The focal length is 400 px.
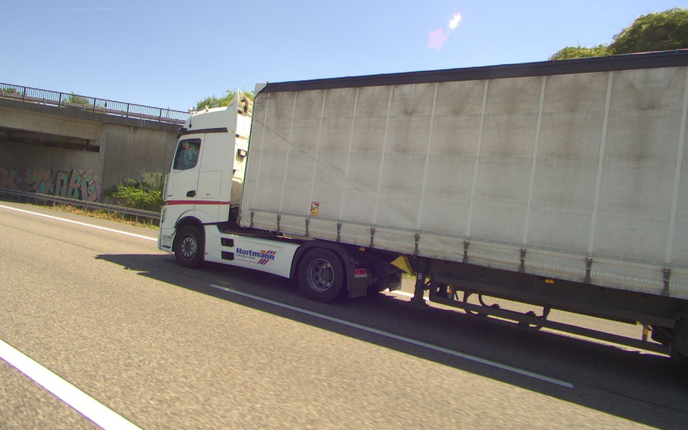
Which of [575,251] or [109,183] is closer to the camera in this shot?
[575,251]

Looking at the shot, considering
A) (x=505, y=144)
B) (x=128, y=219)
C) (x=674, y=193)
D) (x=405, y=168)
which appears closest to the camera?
(x=674, y=193)

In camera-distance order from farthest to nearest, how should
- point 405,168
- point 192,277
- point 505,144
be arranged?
point 192,277, point 405,168, point 505,144

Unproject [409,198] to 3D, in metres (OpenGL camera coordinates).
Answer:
(1.08, 0.25, -6.53)

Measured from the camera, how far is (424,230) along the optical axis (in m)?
6.38

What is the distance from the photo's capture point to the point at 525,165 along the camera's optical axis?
18.8ft

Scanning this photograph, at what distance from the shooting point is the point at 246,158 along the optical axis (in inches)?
334

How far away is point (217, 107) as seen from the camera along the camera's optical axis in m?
9.18

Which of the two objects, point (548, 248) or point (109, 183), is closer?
point (548, 248)

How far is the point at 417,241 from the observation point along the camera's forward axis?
6.41 metres

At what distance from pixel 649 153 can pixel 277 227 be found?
594cm

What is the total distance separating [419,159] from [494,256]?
6.15 feet

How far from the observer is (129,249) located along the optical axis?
11097 mm

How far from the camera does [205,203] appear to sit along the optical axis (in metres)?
8.99

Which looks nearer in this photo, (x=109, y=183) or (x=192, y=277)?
(x=192, y=277)

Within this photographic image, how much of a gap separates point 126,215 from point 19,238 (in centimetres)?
1597

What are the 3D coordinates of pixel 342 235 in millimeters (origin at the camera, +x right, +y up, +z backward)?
(-29, -362, -7096)

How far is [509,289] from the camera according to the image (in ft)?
20.4

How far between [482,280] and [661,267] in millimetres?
2258

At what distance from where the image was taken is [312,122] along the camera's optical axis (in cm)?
764

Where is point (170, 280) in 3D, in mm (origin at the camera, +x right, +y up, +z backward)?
(-3305, -1206, -7464)

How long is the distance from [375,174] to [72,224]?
51.4 feet

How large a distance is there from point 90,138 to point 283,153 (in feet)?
92.9
